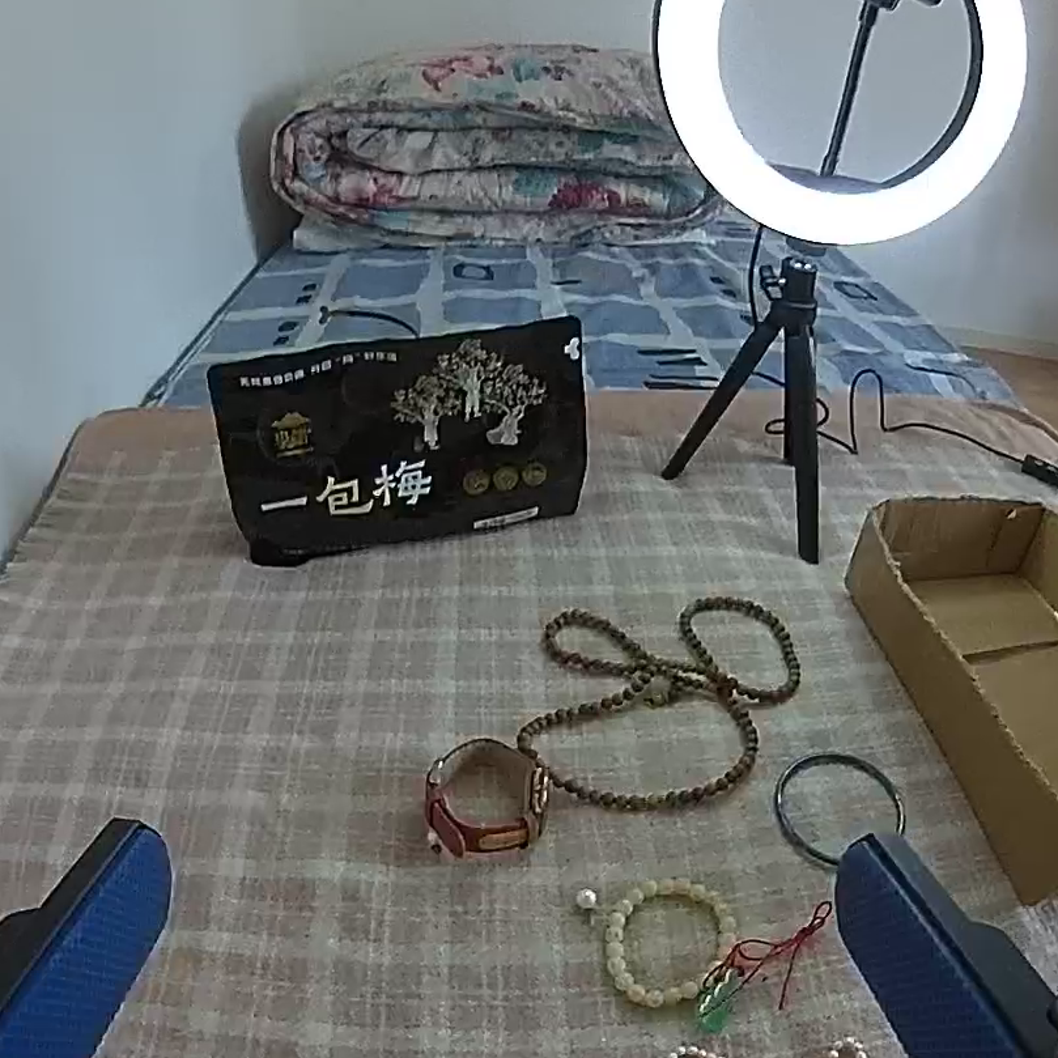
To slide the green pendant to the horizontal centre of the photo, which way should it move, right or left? left
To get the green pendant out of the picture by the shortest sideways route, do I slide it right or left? right
